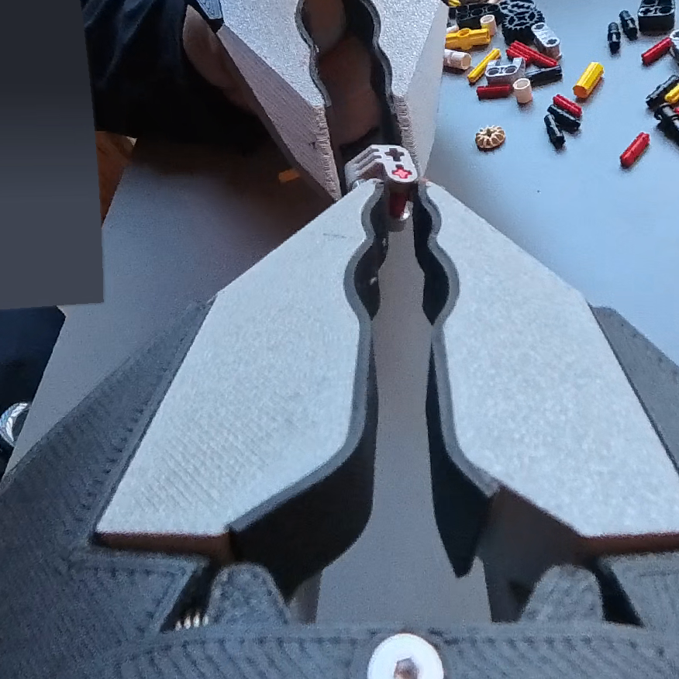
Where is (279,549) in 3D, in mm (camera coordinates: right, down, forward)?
(-6, 21, 72)

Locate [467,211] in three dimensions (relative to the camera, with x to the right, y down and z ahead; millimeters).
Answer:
(25, -25, 115)

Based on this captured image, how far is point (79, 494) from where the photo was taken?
0.074m

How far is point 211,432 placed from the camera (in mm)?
79

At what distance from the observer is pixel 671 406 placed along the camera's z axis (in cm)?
7.7

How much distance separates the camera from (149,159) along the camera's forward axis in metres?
0.354

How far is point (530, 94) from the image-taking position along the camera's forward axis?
0.252 meters

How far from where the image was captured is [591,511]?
6.8cm

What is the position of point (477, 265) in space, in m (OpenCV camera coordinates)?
(0.024, -0.013, 0.102)

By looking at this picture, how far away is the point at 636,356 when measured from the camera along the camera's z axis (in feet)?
0.276

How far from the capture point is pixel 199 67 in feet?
0.914

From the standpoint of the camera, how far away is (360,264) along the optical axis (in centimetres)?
10.5
